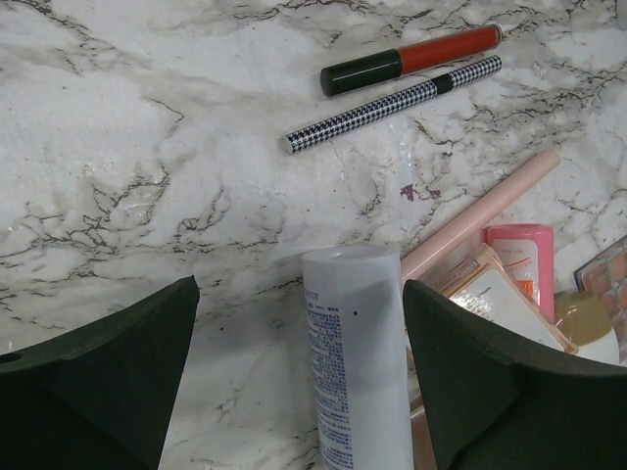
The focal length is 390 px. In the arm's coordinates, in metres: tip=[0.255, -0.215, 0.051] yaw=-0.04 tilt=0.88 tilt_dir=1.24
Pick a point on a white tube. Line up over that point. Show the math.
White tube: pixel (351, 281)
Where the gripper would land: (276, 275)
Offset right in the picture ≈ 0.022 m
Offset up in the picture ≈ 0.002 m
Picture right, in the arm's axes = (cos(yaw), sin(yaw)) = (cos(-0.04), sin(-0.04)) = (0.999, -0.040)
Picture up, in the arm's axes = (-sin(yaw), cos(yaw)) = (0.040, 0.999)
Move = offset right * picture right + offset up * picture up = 0.022 * (0.999, -0.040) + 0.002 * (0.040, 0.999) = (0.022, 0.001) m
Goal = tip + move = (0.255, -0.215) + (0.022, 0.001) = (0.277, -0.214) m
Distance to move = sqrt(0.022^2 + 0.001^2) = 0.022 m
Lined up already (within 0.02 m)? 0.022 >= 0.02, so no
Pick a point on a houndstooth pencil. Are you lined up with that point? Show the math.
Houndstooth pencil: pixel (397, 102)
Where the gripper would land: (276, 275)
Offset right in the picture ≈ 0.059 m
Offset up in the picture ≈ 0.085 m
Picture right, in the arm's axes = (cos(yaw), sin(yaw)) = (cos(-0.04), sin(-0.04)) = (0.999, -0.040)
Picture up, in the arm's axes = (-sin(yaw), cos(yaw)) = (0.040, 0.999)
Move = offset right * picture right + offset up * picture up = 0.059 * (0.999, -0.040) + 0.085 * (0.040, 0.999) = (0.062, 0.083) m
Goal = tip + move = (0.255, -0.215) + (0.062, 0.083) = (0.317, -0.132) m
Distance to move = sqrt(0.062^2 + 0.083^2) = 0.104 m
Lined up (within 0.02 m)? 0.104 >= 0.02, so no
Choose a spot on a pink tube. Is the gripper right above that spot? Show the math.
Pink tube: pixel (449, 237)
Where the gripper would land: (276, 275)
Offset right in the picture ≈ 0.093 m
Offset up in the picture ≈ 0.018 m
Picture right, in the arm's axes = (cos(yaw), sin(yaw)) = (cos(-0.04), sin(-0.04)) = (0.999, -0.040)
Picture up, in the arm's axes = (-sin(yaw), cos(yaw)) = (0.040, 0.999)
Move = offset right * picture right + offset up * picture up = 0.093 * (0.999, -0.040) + 0.018 * (0.040, 0.999) = (0.094, 0.014) m
Goal = tip + move = (0.255, -0.215) + (0.094, 0.014) = (0.349, -0.201) m
Distance to move = sqrt(0.094^2 + 0.014^2) = 0.095 m
Lined up (within 0.02 m)? 0.095 >= 0.02, so no
